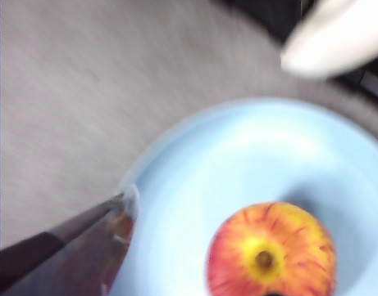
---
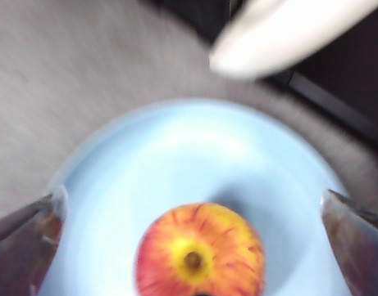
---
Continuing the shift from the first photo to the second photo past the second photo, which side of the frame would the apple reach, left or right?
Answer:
left
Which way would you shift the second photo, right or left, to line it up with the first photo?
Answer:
right
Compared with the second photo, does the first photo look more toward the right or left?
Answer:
left
